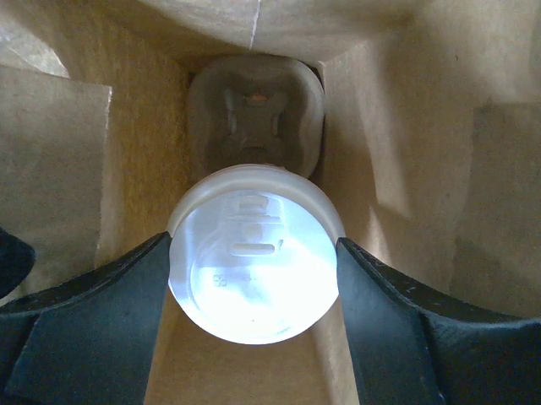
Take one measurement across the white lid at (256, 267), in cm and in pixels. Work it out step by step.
True size ≈ 8.2 cm
Endpoints: (256, 165), (256, 343)
Apparent size = 343 − 165 = 178 px
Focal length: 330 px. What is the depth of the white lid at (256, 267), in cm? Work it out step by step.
Distance from the camera = focal length × true size / apparent size = 330 × 8.2 / 178 = 15.2 cm
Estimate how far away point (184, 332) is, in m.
0.218
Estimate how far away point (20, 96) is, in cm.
7.1
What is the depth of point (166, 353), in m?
0.205
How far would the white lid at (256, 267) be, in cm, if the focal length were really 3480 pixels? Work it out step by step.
Distance from the camera = focal length × true size / apparent size = 3480 × 8.2 / 178 = 160.3 cm
